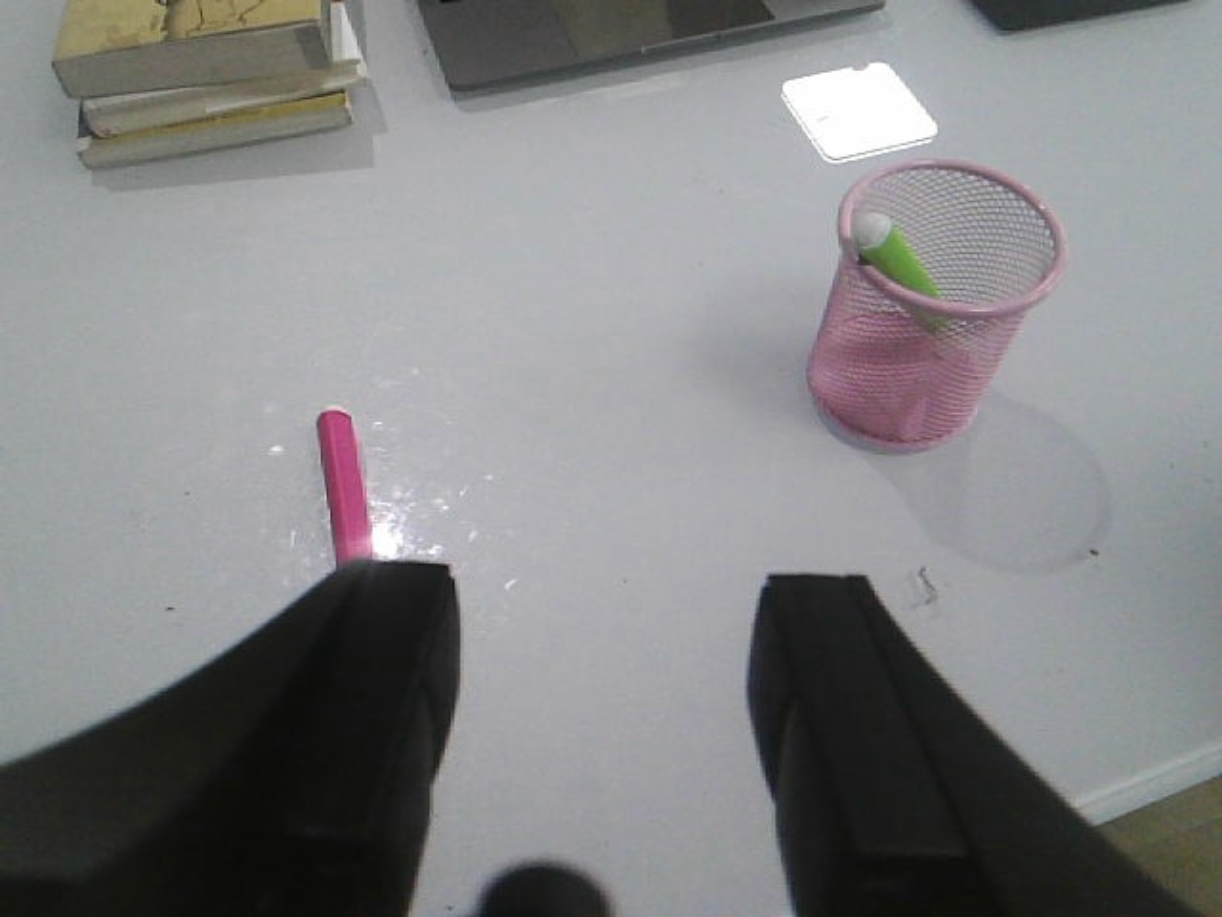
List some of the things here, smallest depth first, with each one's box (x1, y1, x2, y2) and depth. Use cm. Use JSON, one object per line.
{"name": "black object", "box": [748, 575, 1193, 917], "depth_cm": 7.7}
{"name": "black object", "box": [0, 562, 458, 917], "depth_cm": 8.2}
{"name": "green marker", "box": [852, 212, 947, 332], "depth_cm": 35.5}
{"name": "pink mesh pen holder", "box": [808, 160, 1064, 451], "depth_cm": 39.0}
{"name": "pink marker", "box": [317, 409, 372, 565], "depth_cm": 41.3}
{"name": "book", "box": [53, 0, 330, 97], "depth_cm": 50.7}
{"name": "book", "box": [80, 0, 369, 138], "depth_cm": 52.7}
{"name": "book", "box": [78, 92, 351, 168], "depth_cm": 55.5}
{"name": "white square paper", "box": [783, 63, 938, 162], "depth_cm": 57.6}

